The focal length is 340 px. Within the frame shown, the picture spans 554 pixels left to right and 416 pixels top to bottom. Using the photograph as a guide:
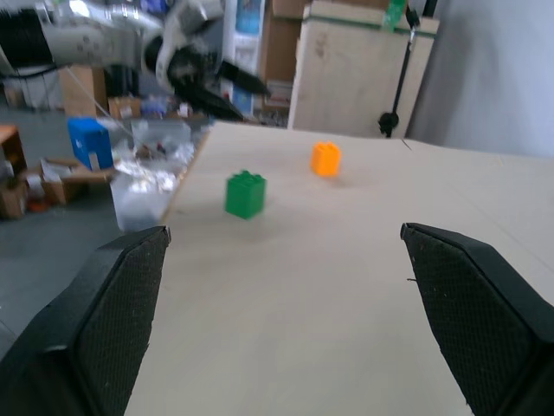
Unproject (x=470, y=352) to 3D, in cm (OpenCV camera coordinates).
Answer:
(4.1, 3.0, 7.0)

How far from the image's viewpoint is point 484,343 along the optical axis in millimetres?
66

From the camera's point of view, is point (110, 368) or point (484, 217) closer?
point (110, 368)

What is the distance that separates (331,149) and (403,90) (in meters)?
0.628

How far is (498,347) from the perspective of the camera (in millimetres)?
63

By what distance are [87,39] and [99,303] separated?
393 mm

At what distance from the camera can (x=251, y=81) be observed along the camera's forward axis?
432mm

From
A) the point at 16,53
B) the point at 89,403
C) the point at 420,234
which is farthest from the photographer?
the point at 16,53

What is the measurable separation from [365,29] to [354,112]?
218 mm

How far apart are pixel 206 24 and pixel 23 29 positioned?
0.178 metres

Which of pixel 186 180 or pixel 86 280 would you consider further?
pixel 186 180

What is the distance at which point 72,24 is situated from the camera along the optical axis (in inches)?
13.82

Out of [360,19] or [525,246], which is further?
[360,19]

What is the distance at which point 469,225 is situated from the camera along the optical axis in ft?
1.330

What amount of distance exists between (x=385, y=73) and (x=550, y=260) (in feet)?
2.435

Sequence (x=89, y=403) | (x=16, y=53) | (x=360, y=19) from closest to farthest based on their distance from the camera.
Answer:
(x=89, y=403) → (x=16, y=53) → (x=360, y=19)

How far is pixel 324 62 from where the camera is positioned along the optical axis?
94.5 cm

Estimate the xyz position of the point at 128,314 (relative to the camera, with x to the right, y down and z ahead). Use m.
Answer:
(-0.030, 0.023, 0.073)

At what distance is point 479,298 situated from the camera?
0.068 meters

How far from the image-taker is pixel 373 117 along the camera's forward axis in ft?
3.327

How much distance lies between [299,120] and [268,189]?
643 mm

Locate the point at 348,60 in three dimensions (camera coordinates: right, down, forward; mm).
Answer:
(213, -407, 941)

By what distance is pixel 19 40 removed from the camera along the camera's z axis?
33.5cm
